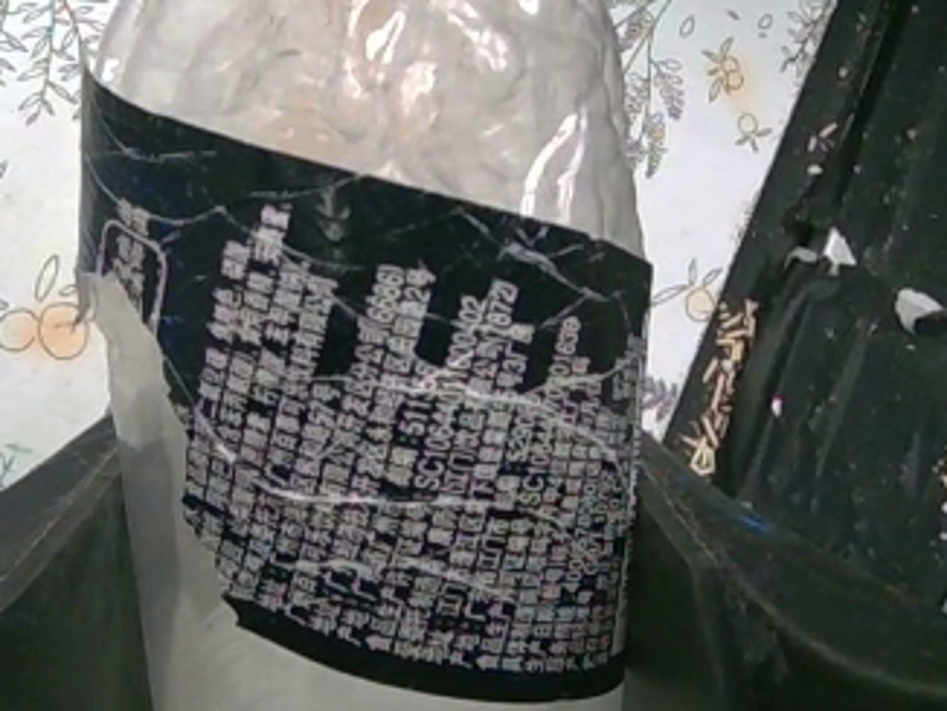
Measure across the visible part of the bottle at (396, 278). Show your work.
Physical span ~ 4.9 cm
Edges: (85, 278), (646, 278)
Apparent span = 646 - 85 = 561 px
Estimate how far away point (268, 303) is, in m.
0.089
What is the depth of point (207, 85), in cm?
9.1
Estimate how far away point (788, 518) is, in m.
0.288
